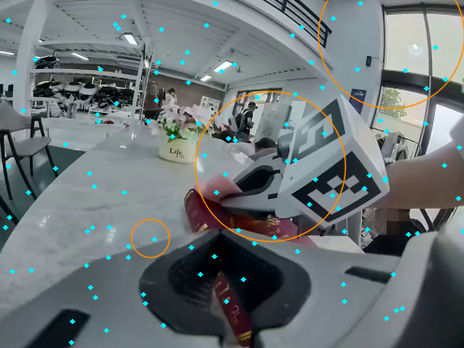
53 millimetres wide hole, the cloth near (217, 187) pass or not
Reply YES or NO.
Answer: YES
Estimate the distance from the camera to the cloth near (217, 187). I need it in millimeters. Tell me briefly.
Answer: I'd estimate 197 millimetres.
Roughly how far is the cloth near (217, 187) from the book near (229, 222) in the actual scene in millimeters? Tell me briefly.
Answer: Estimated: 53 millimetres.
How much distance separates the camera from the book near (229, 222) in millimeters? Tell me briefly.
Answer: 189 millimetres.
